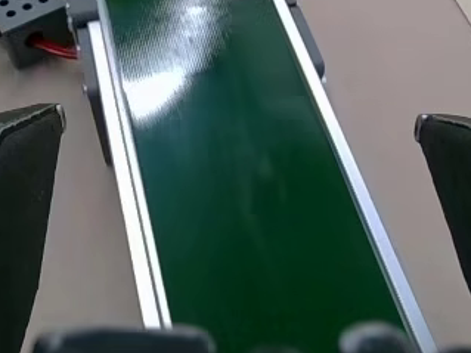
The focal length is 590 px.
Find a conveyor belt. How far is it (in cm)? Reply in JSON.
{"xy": [269, 265], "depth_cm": 19.3}
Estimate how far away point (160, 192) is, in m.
0.210
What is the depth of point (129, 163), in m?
0.217
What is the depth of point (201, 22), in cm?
26.1
